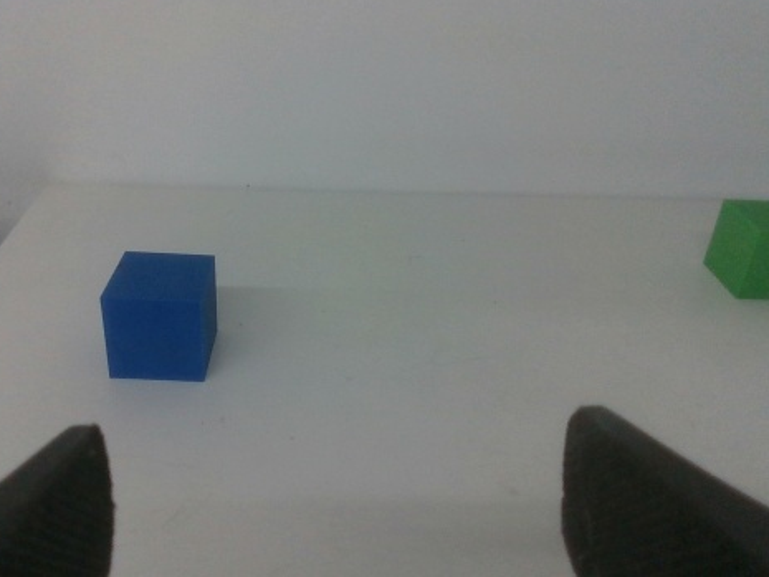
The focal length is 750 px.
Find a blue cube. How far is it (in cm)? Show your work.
Position in the image: (159, 295)
Opposite edges: (156, 377), (161, 253)
Size in the image = √((161 − 156)² + (377 − 253)²) = 124 px
Physical size ≈ 6.8 cm
Depth = focal length × physical size ÷ size in the image = 750 × 6.8 ÷ 124 = 41.1 cm
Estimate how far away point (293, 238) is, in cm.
57.3
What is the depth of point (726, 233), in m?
0.517
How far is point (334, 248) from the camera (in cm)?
56.0
